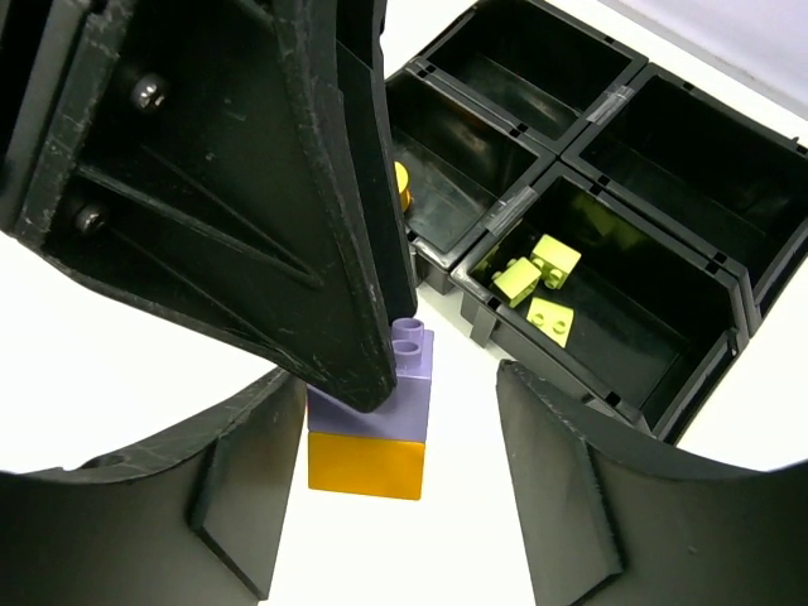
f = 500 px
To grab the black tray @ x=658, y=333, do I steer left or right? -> Looks like right.
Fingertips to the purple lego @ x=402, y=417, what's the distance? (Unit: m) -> That's about 0.021 m.
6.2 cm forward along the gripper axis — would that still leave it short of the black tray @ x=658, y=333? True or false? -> True
